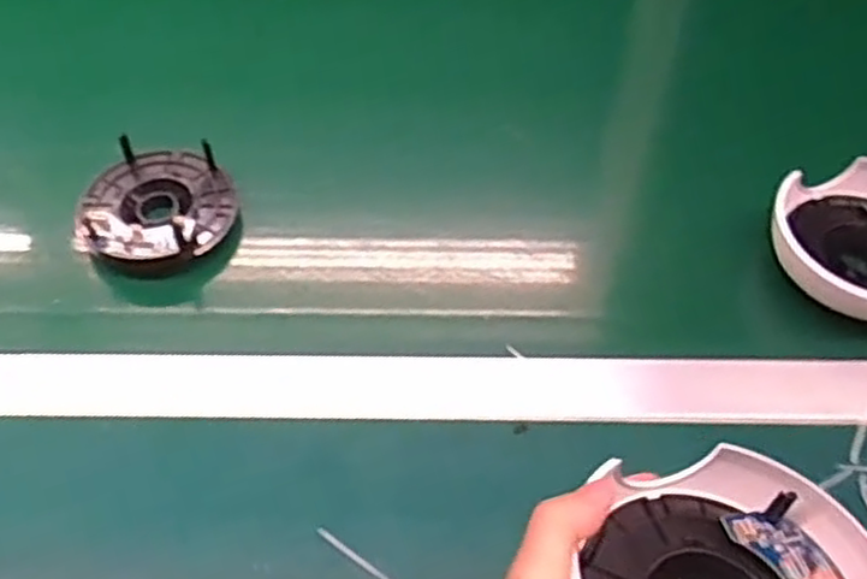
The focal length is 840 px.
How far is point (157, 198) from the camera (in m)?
0.53
